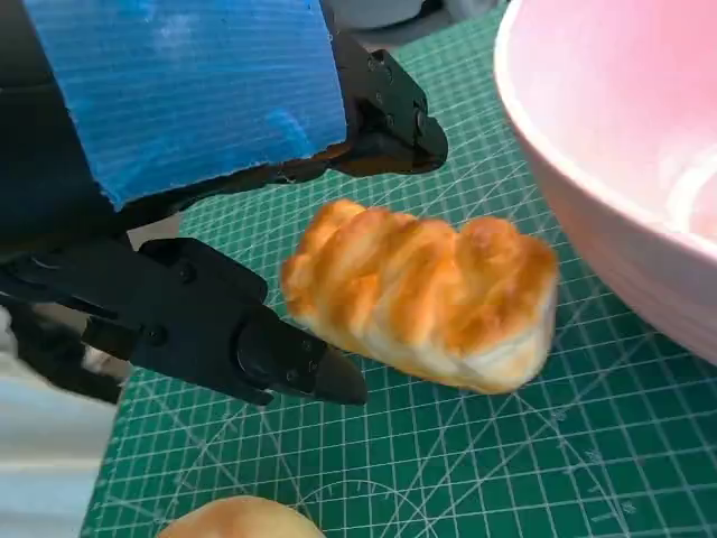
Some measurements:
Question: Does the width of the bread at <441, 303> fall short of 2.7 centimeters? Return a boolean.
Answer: False

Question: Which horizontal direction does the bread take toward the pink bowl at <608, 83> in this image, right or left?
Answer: right

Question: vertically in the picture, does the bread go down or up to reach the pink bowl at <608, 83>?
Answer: up

